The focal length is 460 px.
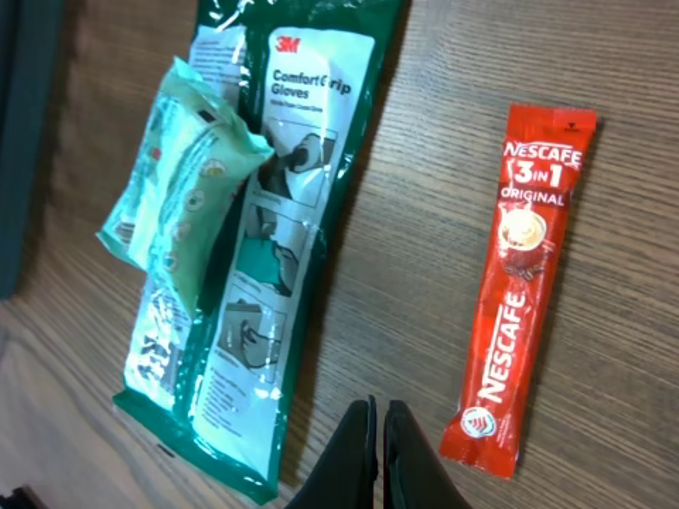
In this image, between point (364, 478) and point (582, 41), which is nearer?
point (364, 478)

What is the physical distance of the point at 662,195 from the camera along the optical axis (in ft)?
0.53

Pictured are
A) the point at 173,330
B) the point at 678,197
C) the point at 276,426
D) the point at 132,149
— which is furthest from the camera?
the point at 132,149

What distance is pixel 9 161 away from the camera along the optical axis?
381 mm

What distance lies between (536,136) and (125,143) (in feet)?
0.93

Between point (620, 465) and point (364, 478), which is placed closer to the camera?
point (364, 478)

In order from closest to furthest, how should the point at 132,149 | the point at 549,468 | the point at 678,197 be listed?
the point at 678,197 → the point at 549,468 → the point at 132,149

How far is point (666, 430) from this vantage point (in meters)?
0.16

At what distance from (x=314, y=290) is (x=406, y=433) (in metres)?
0.17

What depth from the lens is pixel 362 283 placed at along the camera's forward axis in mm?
233

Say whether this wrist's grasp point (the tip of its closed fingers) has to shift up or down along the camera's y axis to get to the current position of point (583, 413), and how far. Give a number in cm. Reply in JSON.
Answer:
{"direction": "down", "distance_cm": 3.0}

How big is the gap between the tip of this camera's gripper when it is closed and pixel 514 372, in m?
0.11

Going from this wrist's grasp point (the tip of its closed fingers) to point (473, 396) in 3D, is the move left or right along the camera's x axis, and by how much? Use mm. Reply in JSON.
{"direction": "right", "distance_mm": 49}

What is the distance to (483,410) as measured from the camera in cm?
18.9

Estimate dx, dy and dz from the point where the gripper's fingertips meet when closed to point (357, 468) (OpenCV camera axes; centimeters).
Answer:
(-0.5, -0.4, -2.9)

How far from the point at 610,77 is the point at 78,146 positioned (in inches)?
14.38

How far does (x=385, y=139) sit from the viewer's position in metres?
0.23

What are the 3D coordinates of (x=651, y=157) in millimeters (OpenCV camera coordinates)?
(118, -37, 163)

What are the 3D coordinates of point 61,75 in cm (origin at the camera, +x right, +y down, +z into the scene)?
(-21.9, -14.2, 38.1)

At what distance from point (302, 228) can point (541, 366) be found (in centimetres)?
12.8

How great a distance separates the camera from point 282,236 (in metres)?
0.24

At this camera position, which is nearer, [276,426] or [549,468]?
[549,468]

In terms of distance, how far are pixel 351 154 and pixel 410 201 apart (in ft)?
0.12

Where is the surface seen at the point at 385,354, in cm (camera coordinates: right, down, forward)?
(2.3, 4.9, 22.7)

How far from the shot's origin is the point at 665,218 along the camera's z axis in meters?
0.16

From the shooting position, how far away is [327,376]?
24.6 centimetres

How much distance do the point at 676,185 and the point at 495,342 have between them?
91 millimetres
